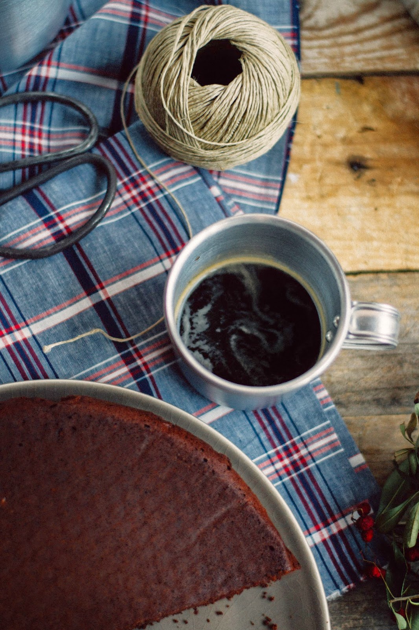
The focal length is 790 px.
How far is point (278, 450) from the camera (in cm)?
41.9
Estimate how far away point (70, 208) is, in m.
0.433
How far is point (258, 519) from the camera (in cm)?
37.4
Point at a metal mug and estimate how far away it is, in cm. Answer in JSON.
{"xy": [298, 264], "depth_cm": 38.5}
